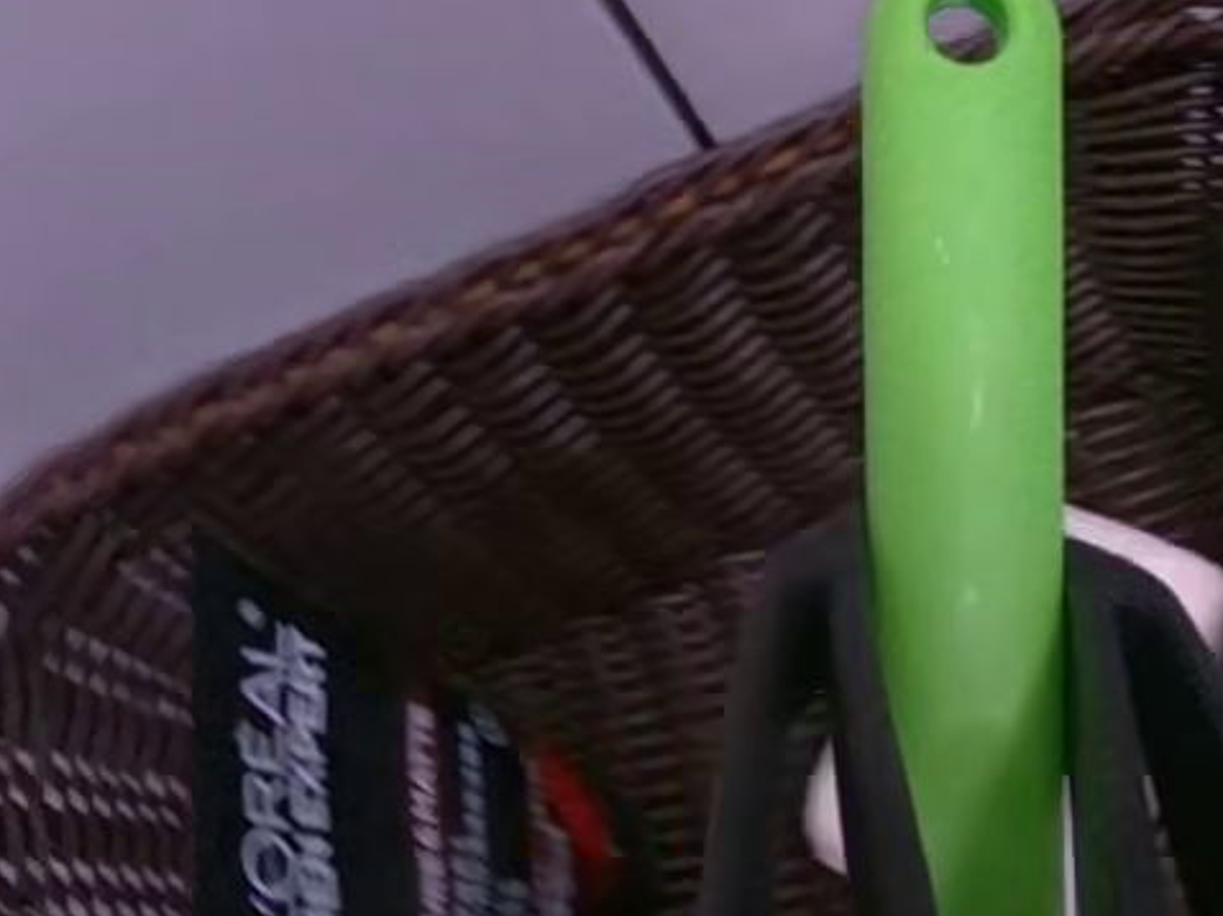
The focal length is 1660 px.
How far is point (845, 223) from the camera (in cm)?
31.2
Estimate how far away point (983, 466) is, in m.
0.121
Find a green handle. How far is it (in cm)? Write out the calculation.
Location: (955, 116)
Edge pixels: (866, 484), (1060, 484)
Apparent size = 1060 - 866 = 194 px
Actual size ≈ 1.4 cm
Depth = focal length · actual size / apparent size = 1660 · 1.4 / 194 = 12.0 cm
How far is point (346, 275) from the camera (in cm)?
31.1
